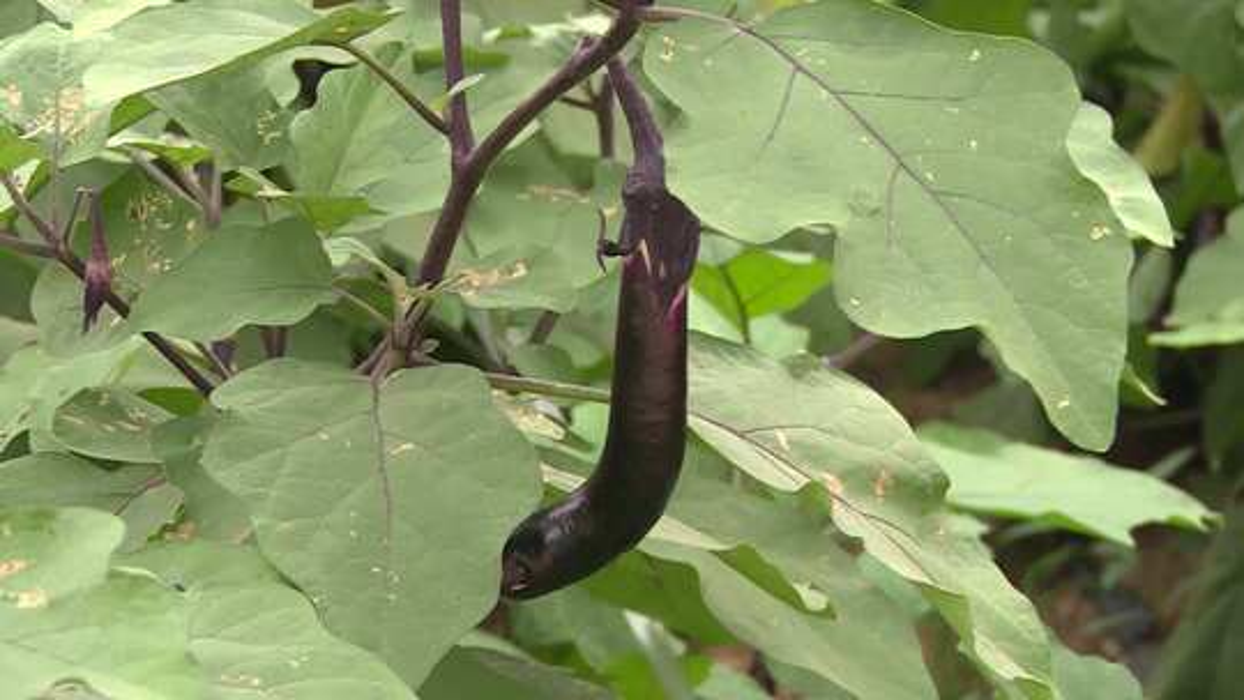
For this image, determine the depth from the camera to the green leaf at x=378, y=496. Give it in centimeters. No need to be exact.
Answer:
146
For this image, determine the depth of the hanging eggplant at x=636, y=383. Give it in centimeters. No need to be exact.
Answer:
149
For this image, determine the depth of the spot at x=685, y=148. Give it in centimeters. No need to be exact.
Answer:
140
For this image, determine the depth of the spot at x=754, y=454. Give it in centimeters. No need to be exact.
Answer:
157
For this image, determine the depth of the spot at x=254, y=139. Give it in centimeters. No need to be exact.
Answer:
167
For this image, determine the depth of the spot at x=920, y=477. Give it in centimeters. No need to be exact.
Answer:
159
